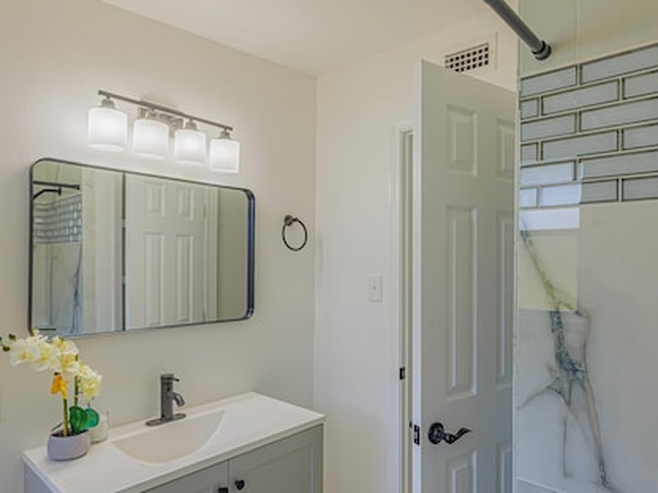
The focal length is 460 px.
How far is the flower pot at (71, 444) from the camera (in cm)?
149.8
